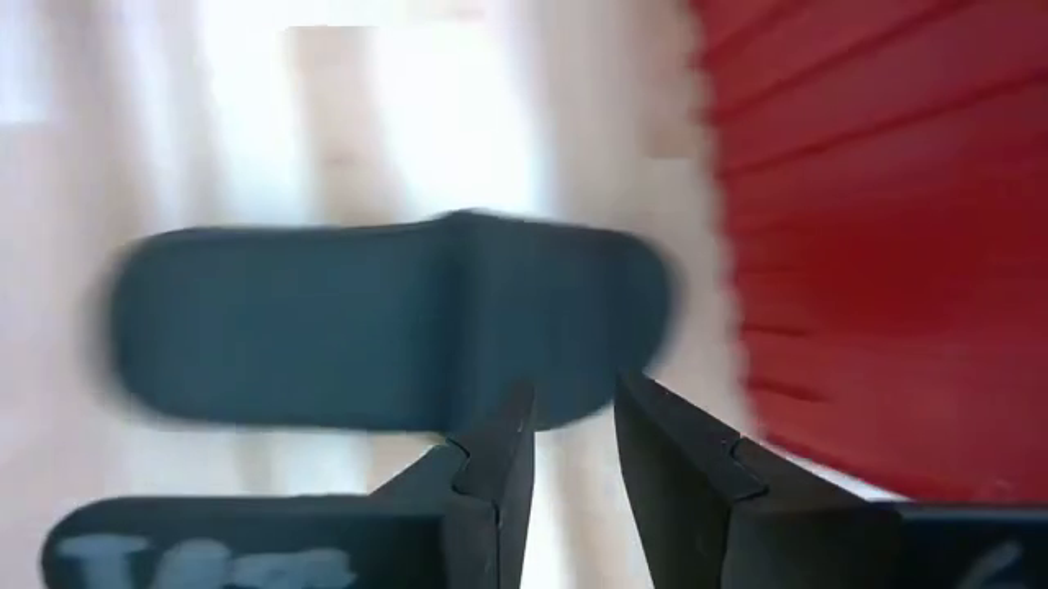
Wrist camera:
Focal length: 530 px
| width of the black slide at [362, 328] | 0.083 metres. |
| the black slide at [362, 328] actual length | 0.228 metres. |
